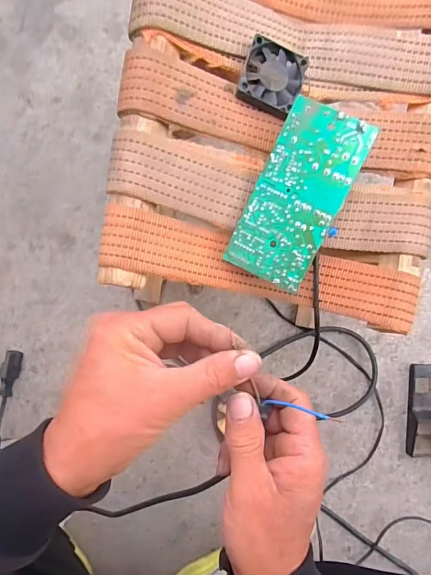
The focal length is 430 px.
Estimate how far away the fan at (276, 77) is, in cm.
35.1
